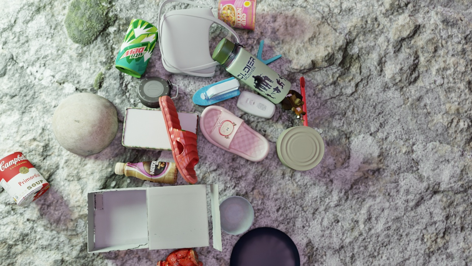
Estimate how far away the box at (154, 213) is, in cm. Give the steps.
Opposite edges: (87, 219), (219, 217)
Actual size parallel to the image plane ≈ 35.3 cm
Size in the image = √((219 - 87)² + (219 - 217)²) = 132 px
Focal length ≈ 340 px
Depth = focal length · actual size / size in the image = 340 · 35.3 / 132 = 90.9 cm
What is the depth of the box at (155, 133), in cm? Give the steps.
Opposite edges: (123, 126), (197, 133)
Actual size parallel to the image plane ≈ 20.9 cm
Size in the image = √((197 - 123)² + (133 - 126)²) = 74 px
Depth = focal length · actual size / size in the image = 340 · 20.9 / 74 = 96.0 cm
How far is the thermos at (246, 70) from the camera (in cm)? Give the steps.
Opposite edges: (216, 45), (285, 97)
Actual size parallel to the image plane ≈ 23.9 cm
Size in the image = √((285 - 216)² + (97 - 45)²) = 86 px
Depth = focal length · actual size / size in the image = 340 · 23.9 / 86 = 94.5 cm
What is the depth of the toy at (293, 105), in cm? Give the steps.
Opposite edges: (283, 98), (305, 114)
Actual size parallel to the image plane ≈ 7.9 cm
Size in the image = √((305 - 283)² + (114 - 98)²) = 27 px
Depth = focal length · actual size / size in the image = 340 · 7.9 / 27 = 99.5 cm
